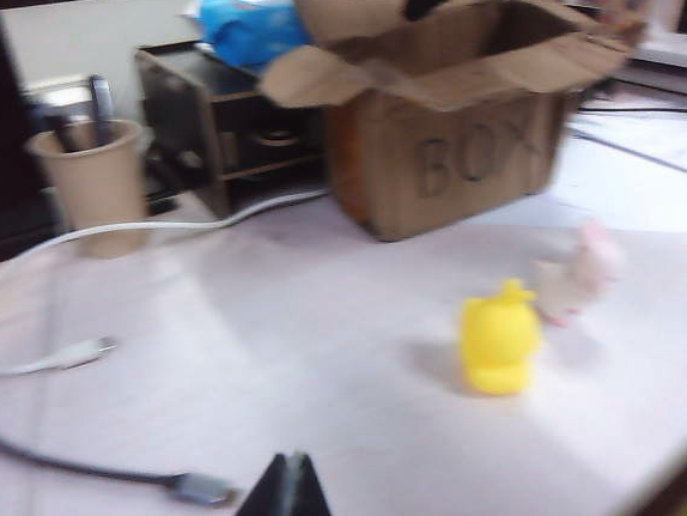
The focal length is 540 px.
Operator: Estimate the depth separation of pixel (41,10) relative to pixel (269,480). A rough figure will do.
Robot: The gap is 18 in.
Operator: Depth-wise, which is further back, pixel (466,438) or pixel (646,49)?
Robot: That's pixel (646,49).
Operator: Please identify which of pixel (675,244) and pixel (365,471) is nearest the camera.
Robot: That's pixel (365,471).
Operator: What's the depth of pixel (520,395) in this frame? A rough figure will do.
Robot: 12 in.
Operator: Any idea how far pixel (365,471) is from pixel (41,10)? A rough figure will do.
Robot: Straight line: 21 in.
